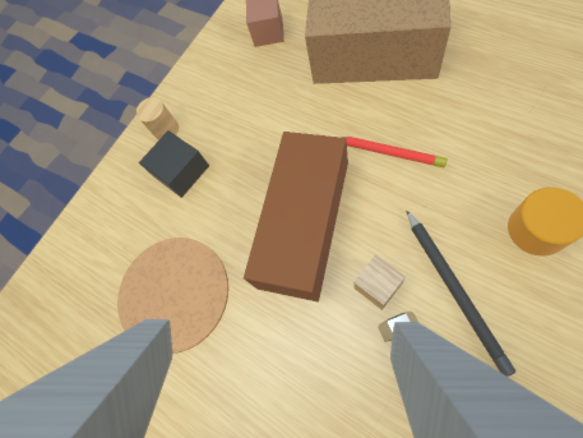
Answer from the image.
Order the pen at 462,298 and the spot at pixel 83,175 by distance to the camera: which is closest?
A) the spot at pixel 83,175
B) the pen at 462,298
B

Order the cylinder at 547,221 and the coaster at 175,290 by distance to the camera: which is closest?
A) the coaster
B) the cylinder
B

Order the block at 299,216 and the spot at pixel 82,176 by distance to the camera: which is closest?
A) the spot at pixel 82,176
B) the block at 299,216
B

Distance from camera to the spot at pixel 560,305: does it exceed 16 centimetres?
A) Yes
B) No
A

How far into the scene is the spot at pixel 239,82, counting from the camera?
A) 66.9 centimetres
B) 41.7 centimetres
B

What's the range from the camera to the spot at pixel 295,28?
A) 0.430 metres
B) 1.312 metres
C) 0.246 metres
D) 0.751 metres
A

